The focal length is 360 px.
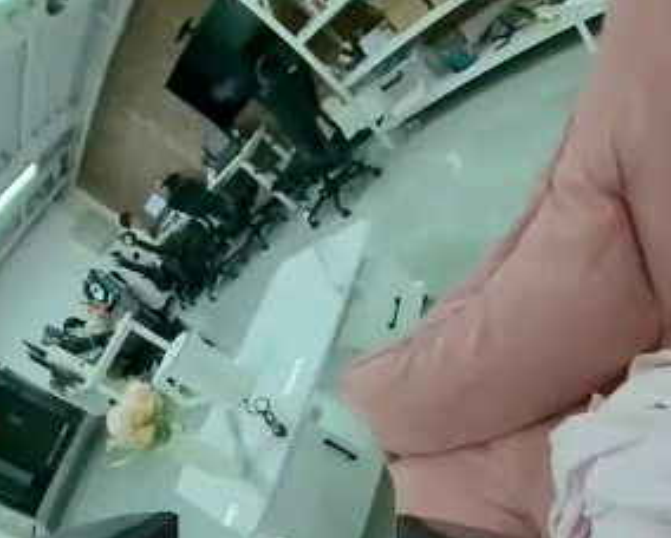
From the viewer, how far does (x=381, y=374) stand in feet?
1.656

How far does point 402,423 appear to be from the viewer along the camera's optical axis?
19.65 inches

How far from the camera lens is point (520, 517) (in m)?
0.393

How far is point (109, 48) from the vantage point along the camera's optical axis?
3478 mm

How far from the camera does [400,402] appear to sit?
49.2cm

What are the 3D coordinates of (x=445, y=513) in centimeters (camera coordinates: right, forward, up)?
(17.5, 44.7, -35.0)

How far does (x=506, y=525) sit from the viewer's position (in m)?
0.396

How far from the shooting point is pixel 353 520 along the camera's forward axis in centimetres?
86.9

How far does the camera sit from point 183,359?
94.7cm

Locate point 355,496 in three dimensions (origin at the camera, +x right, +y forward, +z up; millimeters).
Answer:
(75, 901, -649)

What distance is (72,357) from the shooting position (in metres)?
2.028
